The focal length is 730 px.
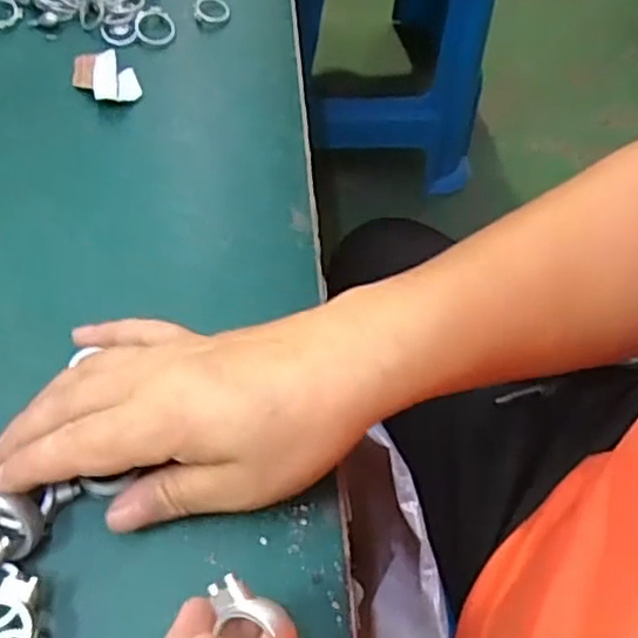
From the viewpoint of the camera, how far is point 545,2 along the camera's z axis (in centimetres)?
155.3

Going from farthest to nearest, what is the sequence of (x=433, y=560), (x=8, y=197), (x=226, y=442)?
1. (x=433, y=560)
2. (x=8, y=197)
3. (x=226, y=442)

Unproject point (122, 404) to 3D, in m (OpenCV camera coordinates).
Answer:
(-0.071, 0.031, 0.259)

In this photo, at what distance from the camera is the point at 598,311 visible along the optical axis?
0.297 meters

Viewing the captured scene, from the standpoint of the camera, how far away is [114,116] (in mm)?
387

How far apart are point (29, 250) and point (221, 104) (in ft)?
0.423

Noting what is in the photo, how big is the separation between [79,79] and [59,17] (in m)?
0.047

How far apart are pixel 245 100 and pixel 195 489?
0.229 metres

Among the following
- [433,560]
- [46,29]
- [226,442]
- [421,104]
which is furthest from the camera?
[421,104]

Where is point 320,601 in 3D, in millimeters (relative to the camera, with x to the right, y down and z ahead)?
(1, 110, 276)

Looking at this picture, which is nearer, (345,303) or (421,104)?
(345,303)

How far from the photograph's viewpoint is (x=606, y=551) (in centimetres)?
24.3

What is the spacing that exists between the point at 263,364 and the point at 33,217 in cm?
16.7

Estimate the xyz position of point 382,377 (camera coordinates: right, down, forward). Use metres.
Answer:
(0.023, 0.021, 0.261)

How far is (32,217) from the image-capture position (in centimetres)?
35.5

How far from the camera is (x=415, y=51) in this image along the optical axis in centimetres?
159.8

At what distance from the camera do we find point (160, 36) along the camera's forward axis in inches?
16.49

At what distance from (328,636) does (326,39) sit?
1.238 meters

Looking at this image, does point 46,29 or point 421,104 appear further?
point 421,104

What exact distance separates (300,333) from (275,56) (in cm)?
21.2

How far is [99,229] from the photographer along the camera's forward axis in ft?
1.164

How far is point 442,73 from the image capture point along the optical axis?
1.068 meters

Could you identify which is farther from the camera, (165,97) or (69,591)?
(165,97)
